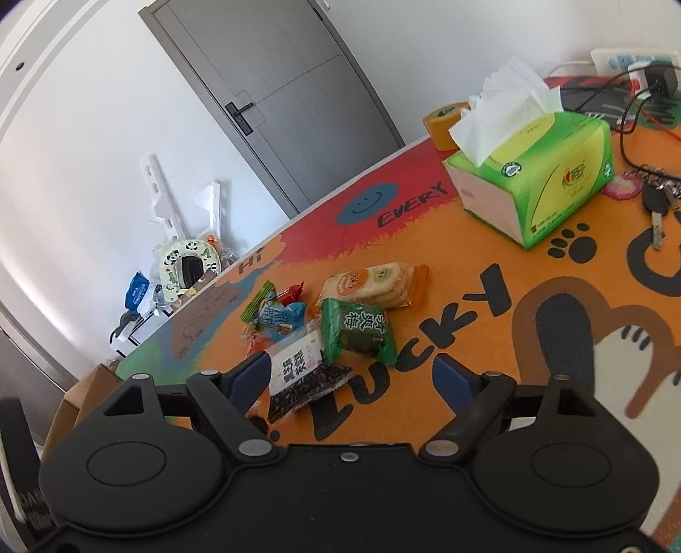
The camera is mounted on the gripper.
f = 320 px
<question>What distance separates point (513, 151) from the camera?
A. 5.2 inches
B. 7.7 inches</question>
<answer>B.</answer>
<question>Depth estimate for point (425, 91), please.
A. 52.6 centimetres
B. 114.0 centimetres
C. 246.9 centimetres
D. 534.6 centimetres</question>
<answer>B.</answer>
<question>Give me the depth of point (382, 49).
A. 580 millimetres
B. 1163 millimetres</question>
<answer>B.</answer>
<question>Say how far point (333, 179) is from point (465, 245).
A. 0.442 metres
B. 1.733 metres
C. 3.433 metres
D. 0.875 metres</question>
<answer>B.</answer>
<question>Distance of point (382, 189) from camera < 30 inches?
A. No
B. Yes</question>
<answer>B.</answer>
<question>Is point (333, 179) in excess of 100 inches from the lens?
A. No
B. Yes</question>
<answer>A.</answer>
